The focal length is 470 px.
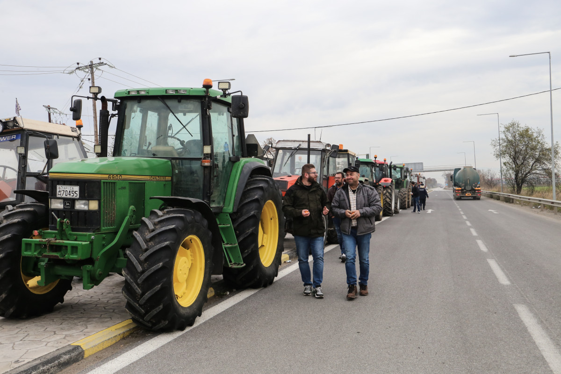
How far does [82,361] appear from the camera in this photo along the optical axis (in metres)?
4.10

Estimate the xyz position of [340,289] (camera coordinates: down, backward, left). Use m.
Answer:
(1.53, -7.04, -0.90)

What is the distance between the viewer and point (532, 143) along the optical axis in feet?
144

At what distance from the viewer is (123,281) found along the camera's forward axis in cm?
720

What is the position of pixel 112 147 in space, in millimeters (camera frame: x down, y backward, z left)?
(-580, -6953, 2495)

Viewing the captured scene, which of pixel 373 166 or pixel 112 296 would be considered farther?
pixel 373 166

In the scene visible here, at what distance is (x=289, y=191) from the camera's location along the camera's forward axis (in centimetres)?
679

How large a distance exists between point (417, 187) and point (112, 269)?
22114 millimetres

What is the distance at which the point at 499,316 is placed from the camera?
5508 millimetres

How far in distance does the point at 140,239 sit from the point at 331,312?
2.55m

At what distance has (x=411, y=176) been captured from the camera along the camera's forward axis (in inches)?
1499

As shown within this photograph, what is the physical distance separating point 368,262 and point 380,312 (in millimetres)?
1076

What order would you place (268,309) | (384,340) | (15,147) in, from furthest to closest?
(15,147) > (268,309) > (384,340)

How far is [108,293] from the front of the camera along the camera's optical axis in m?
6.44

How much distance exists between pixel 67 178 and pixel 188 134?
159cm

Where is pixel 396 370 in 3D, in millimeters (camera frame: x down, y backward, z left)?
(1536, -3930, -971)

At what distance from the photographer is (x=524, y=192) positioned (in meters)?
42.9

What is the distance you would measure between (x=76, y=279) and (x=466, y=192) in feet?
130

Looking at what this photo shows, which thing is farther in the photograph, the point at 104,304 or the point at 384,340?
the point at 104,304

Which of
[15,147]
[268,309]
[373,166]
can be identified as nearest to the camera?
[268,309]

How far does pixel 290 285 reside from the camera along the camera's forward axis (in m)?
7.17

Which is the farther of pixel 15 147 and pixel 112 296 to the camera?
pixel 15 147

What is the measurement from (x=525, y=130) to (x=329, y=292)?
144 feet
